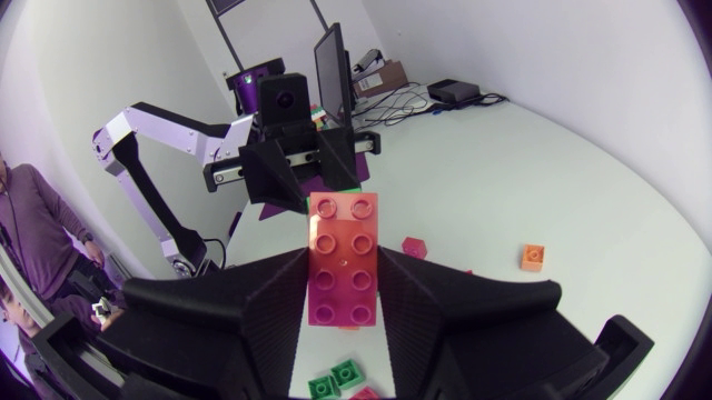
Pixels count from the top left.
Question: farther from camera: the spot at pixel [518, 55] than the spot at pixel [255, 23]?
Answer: No.

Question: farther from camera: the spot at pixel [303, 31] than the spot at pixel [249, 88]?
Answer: Yes.

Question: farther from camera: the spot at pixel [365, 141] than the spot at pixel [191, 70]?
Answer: No.

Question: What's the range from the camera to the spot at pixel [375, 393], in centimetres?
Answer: 22.7 cm.

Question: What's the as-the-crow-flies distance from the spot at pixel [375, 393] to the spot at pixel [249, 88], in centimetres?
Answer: 39.4 cm.

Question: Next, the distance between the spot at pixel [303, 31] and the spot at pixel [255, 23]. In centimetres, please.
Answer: 54.7 cm.

